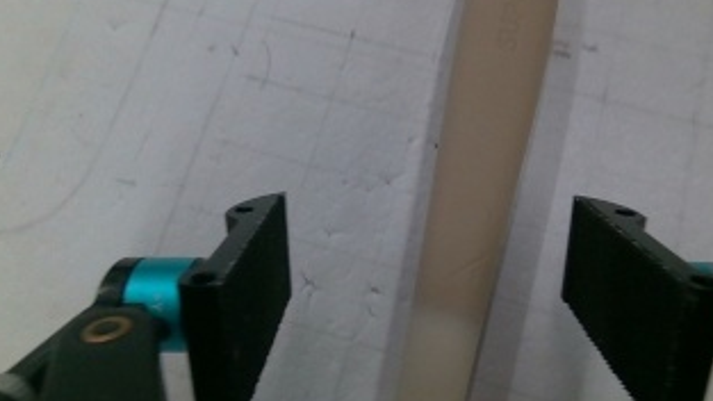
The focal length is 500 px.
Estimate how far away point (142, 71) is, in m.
0.138
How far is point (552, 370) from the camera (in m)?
0.115
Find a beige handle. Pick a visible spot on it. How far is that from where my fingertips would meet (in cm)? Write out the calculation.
Where the fingertips would meet: pixel (425, 232), depth ≈ 11.2 cm
Beige handle: pixel (506, 28), depth ≈ 12.5 cm
Forward = object depth - fingertip depth = 12.5 - 11.2 = 1.3 cm
Right of the fingertips ≈ 2.2 cm
Down from the fingertips ≈ -5.1 cm
Total distance = √(forward² + right² + down²) = √(1.3² + 2.2² + (-5.1)²) = 5.7 cm
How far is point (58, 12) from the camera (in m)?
0.144
